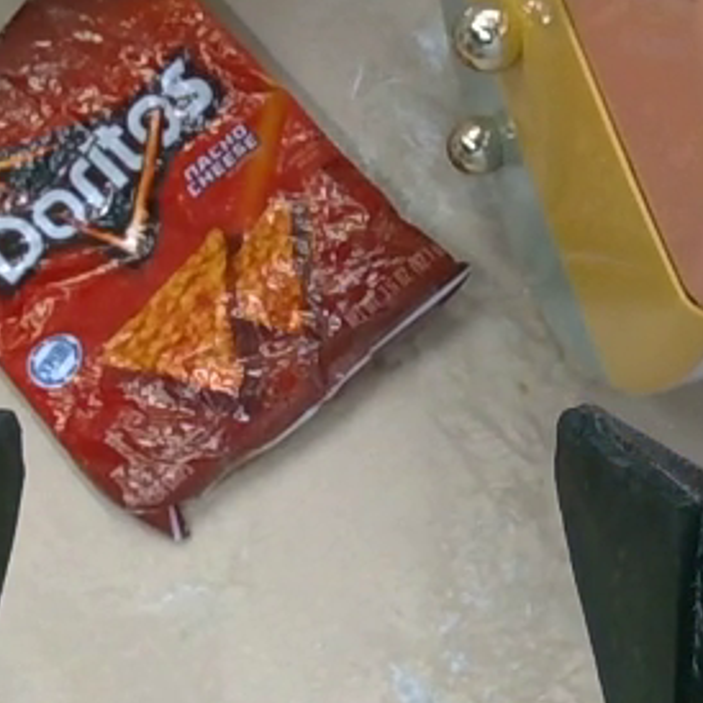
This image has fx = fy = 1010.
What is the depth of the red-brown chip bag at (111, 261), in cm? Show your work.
Actual size ~ 16.8 cm
Opposite edges: (3, 367), (288, 90)
Apparent size = sqrt((288 - 3)**2 + (367 - 90)**2) = 397 px
Distance = focal length * actual size / apparent size = 1010 * 16.8 / 397 = 42.7 cm
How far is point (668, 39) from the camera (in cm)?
21.0
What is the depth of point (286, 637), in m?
0.390
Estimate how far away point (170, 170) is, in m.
0.437
